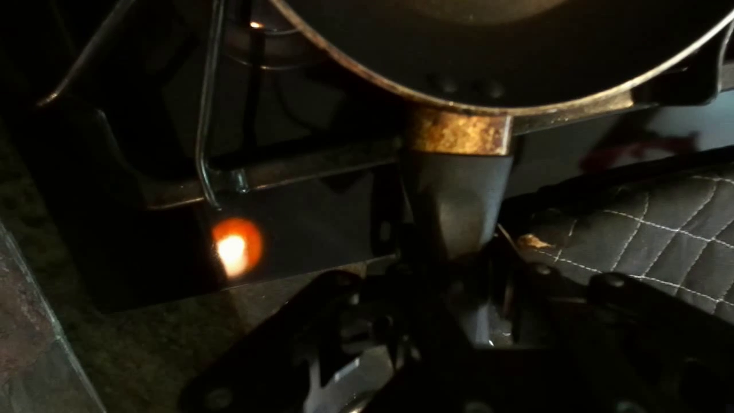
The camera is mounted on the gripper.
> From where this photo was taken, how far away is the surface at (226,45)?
20.9 centimeters
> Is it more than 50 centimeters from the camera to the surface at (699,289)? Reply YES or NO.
NO
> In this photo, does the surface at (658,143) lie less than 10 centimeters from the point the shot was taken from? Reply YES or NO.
NO
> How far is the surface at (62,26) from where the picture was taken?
19.3 centimeters
